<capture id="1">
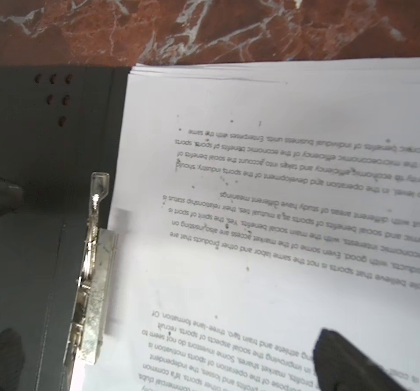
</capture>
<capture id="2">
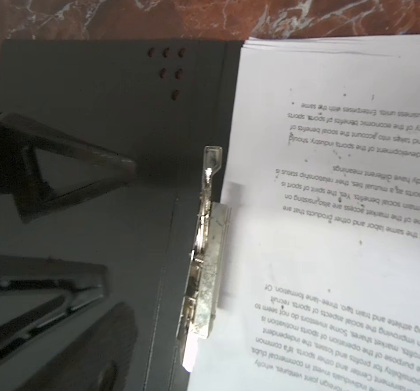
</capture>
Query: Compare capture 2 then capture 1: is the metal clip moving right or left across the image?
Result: Left.
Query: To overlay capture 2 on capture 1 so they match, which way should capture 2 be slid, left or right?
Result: Left.
